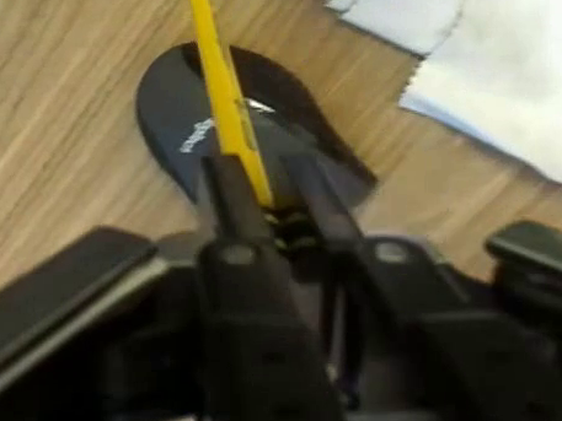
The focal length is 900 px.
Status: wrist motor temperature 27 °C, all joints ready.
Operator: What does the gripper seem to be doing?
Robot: It seems to be picking up or moving a thin yellow stick-like object.
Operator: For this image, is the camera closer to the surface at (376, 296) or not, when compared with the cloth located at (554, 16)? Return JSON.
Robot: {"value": true}
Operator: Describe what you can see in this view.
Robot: A black gripper holds a thin yellow stick-like object above a wood-grain surface. A dark, glossy computer mouse with pale lettering lies behind the stick. White cloth with a zigzag-cut edge is at the top right.
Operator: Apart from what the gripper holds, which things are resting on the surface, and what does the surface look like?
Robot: A dark computer mouse and some white cloth are resting on a brown wood-grain surface.
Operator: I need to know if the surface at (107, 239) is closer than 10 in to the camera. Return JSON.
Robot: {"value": true}
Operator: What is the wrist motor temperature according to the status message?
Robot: The wrist motor temperature is 27 °C.
